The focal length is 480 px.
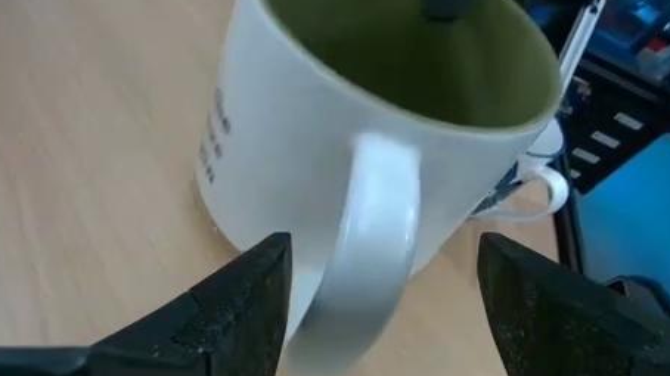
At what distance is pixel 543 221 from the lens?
0.476 m

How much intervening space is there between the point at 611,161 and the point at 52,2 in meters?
0.816

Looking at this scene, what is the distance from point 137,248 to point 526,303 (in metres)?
0.140

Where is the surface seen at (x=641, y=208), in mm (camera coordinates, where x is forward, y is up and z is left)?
(2121, -92, -1374)

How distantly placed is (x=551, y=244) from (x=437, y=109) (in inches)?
13.35

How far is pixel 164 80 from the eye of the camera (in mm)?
225

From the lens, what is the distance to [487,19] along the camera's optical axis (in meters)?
0.156

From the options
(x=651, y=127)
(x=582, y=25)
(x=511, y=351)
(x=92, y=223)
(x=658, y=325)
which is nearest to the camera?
(x=658, y=325)

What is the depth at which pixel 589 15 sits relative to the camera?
615 millimetres

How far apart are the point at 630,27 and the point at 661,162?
91.0 centimetres

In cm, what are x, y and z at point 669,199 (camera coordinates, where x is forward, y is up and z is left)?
(225.6, -5.6, -159.9)

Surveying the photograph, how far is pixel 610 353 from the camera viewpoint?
0.062 metres

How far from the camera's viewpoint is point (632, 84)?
0.706 meters

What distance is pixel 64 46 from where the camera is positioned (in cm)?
21.3

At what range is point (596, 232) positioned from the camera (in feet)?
6.225

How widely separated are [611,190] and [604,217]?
212mm

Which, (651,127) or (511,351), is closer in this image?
(511,351)

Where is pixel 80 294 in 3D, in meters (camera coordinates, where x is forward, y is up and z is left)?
(0.159, -0.035, 0.084)

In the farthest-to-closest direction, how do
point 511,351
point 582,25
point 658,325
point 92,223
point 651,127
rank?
point 651,127 > point 582,25 > point 92,223 > point 511,351 > point 658,325

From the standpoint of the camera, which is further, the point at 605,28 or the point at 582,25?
the point at 605,28

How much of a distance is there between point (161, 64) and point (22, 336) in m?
0.135

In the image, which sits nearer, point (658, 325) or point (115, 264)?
point (658, 325)

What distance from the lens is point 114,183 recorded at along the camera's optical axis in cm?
18.6
